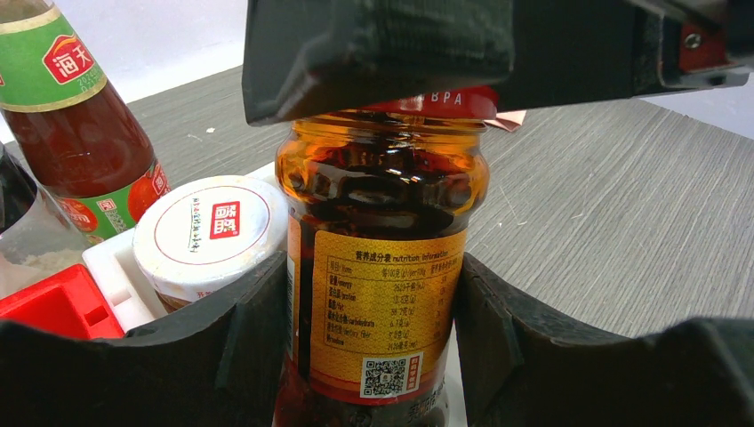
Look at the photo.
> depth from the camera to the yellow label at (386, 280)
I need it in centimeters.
9.9
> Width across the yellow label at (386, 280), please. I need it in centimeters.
4.1
